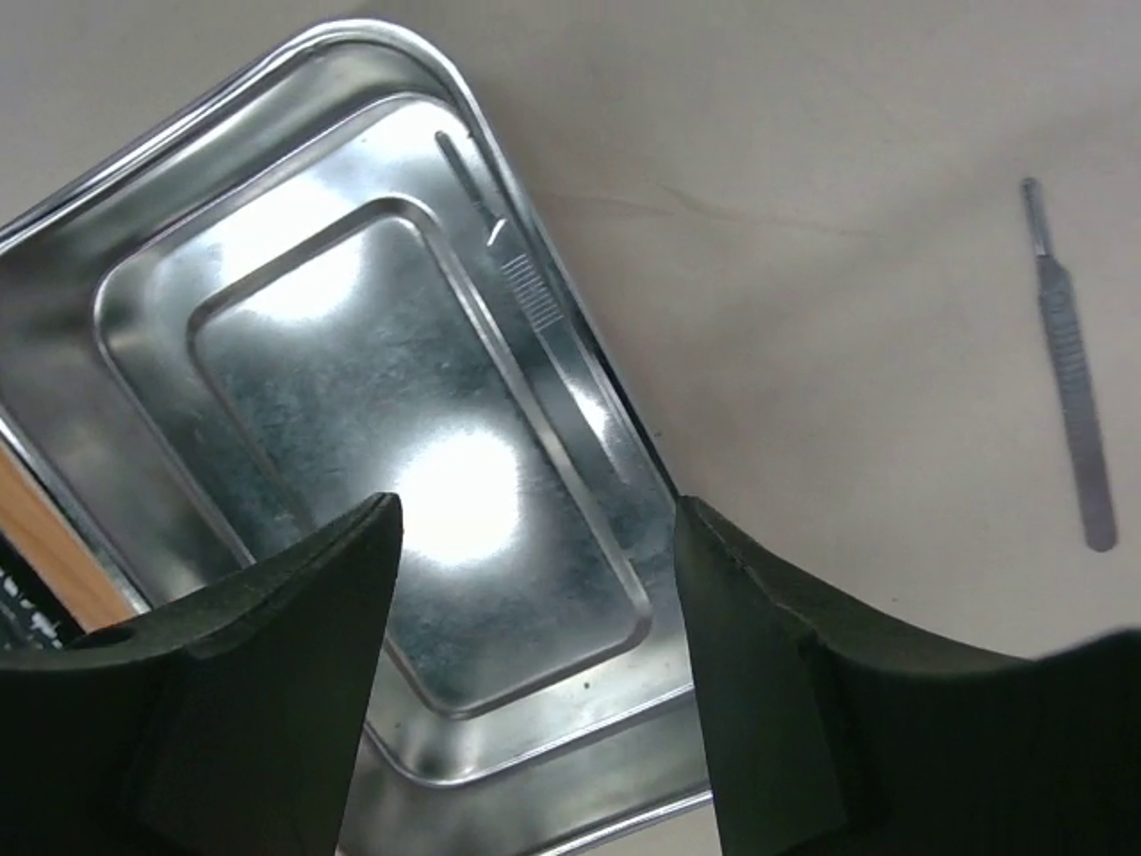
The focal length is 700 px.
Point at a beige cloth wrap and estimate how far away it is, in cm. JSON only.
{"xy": [838, 214], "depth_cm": 20.2}
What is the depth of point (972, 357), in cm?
21.2
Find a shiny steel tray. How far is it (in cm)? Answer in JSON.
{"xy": [359, 341], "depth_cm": 22.1}
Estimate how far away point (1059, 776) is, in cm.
4.1
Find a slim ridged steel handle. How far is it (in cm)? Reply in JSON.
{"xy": [1068, 366], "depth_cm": 21.1}
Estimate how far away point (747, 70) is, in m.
0.19
